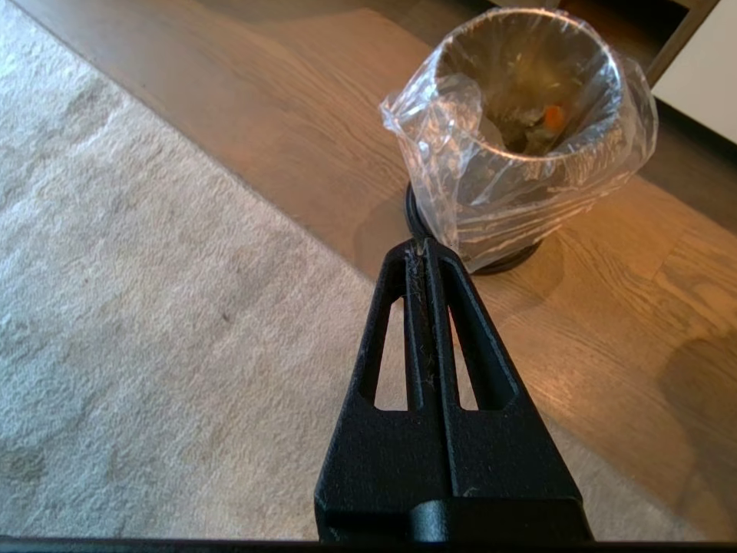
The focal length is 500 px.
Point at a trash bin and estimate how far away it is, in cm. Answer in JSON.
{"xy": [523, 200], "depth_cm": 51.5}
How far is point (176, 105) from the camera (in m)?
0.900
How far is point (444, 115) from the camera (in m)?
0.500
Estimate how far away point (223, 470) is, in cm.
70.0
